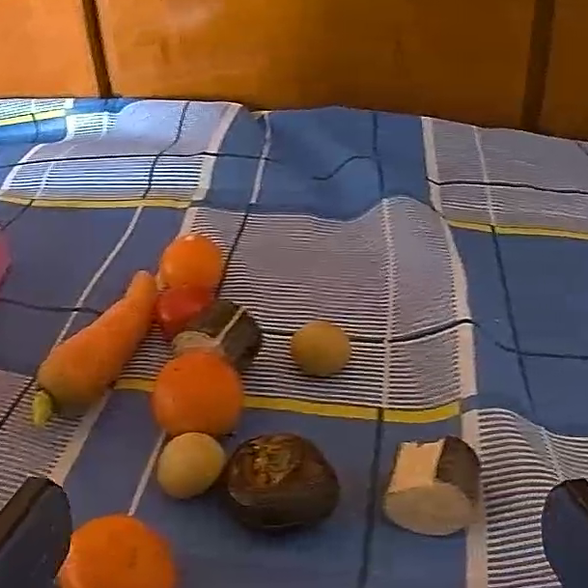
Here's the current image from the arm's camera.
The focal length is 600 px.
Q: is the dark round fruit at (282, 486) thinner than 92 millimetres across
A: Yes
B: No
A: A: Yes
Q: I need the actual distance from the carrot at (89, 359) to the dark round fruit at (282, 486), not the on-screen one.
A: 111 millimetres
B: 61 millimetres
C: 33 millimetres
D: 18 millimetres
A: A: 111 millimetres
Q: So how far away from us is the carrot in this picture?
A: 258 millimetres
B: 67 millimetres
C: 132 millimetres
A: A: 258 millimetres
